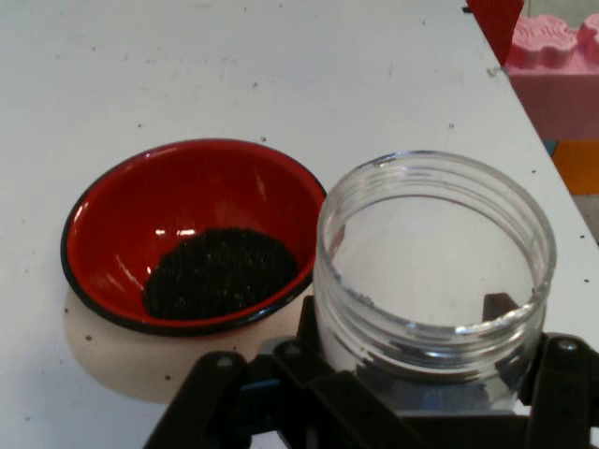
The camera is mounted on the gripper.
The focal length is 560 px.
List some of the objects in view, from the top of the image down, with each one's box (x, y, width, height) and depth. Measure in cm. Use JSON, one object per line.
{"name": "pink plastic block", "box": [506, 14, 93, 125], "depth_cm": 98.8}
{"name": "red bowl", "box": [61, 139, 264, 197], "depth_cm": 35.5}
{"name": "orange block", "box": [552, 140, 47, 55], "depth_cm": 114.3}
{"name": "black granular material", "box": [142, 228, 156, 92], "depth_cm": 36.6}

